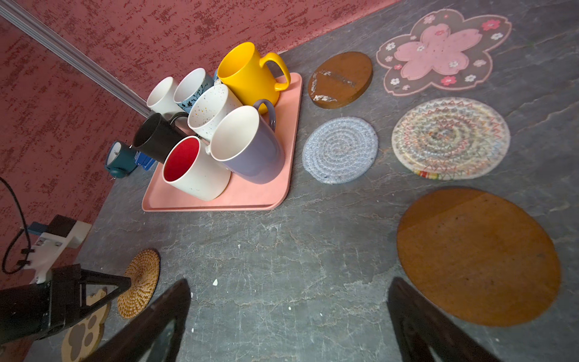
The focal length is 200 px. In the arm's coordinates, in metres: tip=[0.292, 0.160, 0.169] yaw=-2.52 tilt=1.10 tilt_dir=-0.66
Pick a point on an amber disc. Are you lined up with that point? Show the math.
Amber disc: at (476, 256)
Going straight down, the gripper lands at: (356, 301)
Gap right in the picture: about 0.110 m
Gap up in the picture: about 0.030 m
Picture right, in the arm's axes = (cos(yaw), sin(yaw)) = (cos(-2.52), sin(-2.52)) = (-0.813, -0.582)
Picture up, in the arm's axes = (-sin(yaw), cos(yaw)) = (0.582, -0.813)
Move = gap right * picture right + gap up * picture up = 0.110 * (-0.813, -0.582) + 0.030 * (0.582, -0.813) = (-0.072, -0.088) m
New position = tip + move = (0.292, 0.160) + (-0.072, -0.088) = (0.220, 0.072) m
Distance to move = sqrt((-0.072)^2 + (-0.088)^2) = 0.114 m
Lined up (within 0.02 m)? 0.114 >= 0.02, so no
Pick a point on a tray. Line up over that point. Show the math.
Tray: at (216, 205)
Going straight down, the gripper lands at: (356, 301)
Gap right in the picture: about -0.220 m
Gap up in the picture: about 0.145 m
Picture right, in the arm's axes = (cos(yaw), sin(yaw)) = (cos(-2.52), sin(-2.52)) = (-0.813, -0.582)
Picture up, in the arm's axes = (-sin(yaw), cos(yaw)) = (0.582, -0.813)
Move = gap right * picture right + gap up * picture up = -0.220 * (-0.813, -0.582) + 0.145 * (0.582, -0.813) = (0.263, 0.010) m
New position = tip + move = (0.292, 0.160) + (0.263, 0.010) = (0.555, 0.170) m
Distance to move = sqrt(0.263^2 + 0.010^2) = 0.263 m
Lined up to begin with (within 0.02 m)? 0.263 >= 0.02, so no
